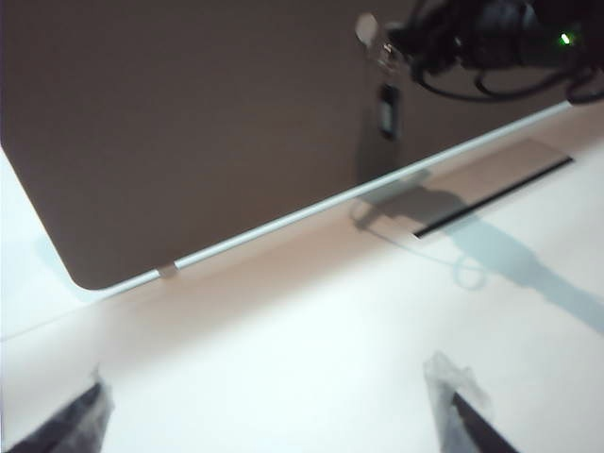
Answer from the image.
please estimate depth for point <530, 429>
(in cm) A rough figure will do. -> 39 cm
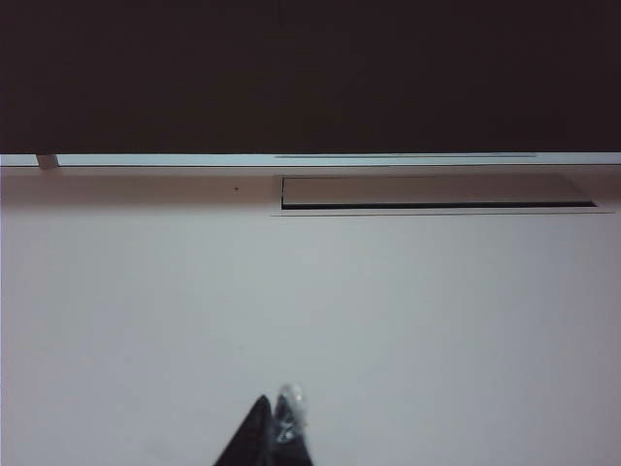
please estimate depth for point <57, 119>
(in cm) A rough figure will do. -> 57 cm
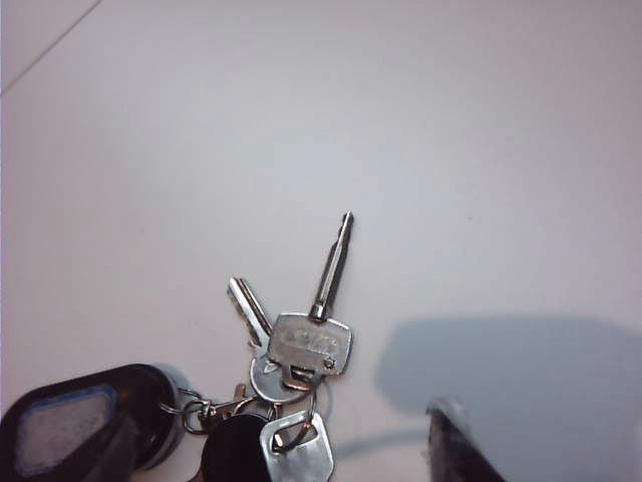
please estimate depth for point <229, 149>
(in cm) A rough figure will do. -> 22 cm
